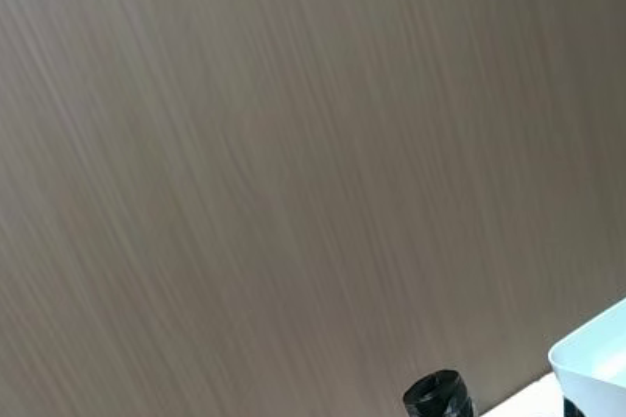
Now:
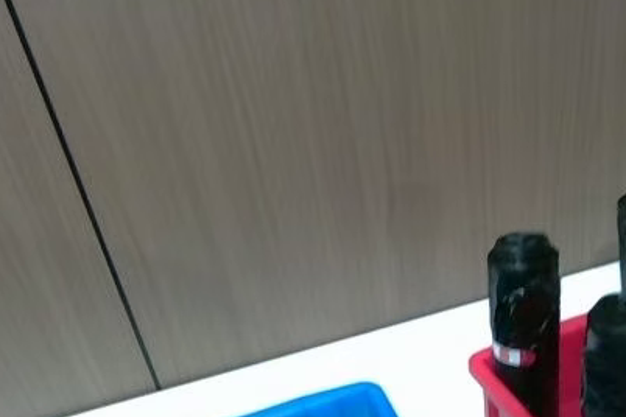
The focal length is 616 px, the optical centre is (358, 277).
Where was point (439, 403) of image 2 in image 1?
out of view
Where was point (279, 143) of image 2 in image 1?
[103, 404]
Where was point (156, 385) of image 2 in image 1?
out of view
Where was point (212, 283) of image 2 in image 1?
out of view
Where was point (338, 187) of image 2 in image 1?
out of view
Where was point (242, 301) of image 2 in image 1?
out of view
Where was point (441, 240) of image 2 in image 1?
out of view
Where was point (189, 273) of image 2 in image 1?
out of view
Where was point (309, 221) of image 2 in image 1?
out of view
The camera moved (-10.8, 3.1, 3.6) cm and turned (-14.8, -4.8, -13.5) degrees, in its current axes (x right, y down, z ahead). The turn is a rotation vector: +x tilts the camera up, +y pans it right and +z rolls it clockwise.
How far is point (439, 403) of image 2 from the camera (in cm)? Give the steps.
In image 1: out of view, so can't triangulate
Depth by eye ≈ 49.4 cm
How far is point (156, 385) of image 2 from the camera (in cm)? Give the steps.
In image 1: out of view, so can't triangulate
Depth by eye ≈ 55.0 cm
